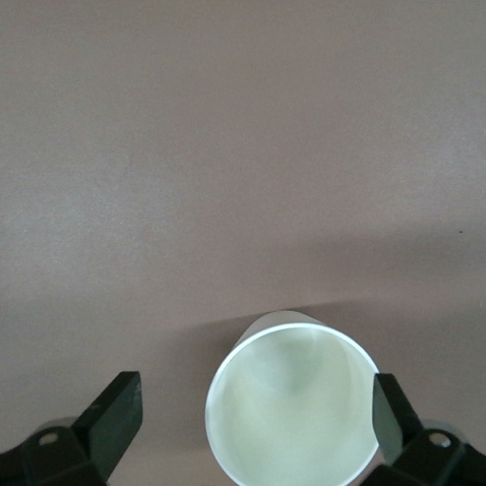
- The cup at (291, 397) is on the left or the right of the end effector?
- My answer: right.
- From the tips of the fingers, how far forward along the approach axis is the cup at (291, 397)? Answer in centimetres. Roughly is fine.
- It's 8cm.
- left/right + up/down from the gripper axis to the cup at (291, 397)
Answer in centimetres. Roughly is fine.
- Go 2cm to the right and 4cm down.
